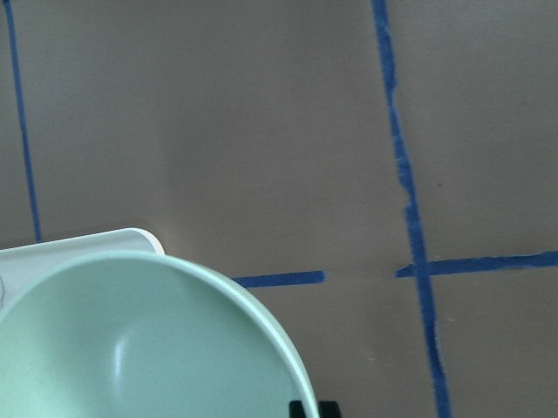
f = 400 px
- distance from camera to point (188,48)?
[A] 36 cm [B] 22 cm
- [A]
- quick q: point (487,332) under 70 cm from the cam?
[A] No [B] Yes
- [B]
- Which one is more distant from the lens: point (174,378) or point (334,52)?
[A] point (174,378) [B] point (334,52)
- [B]
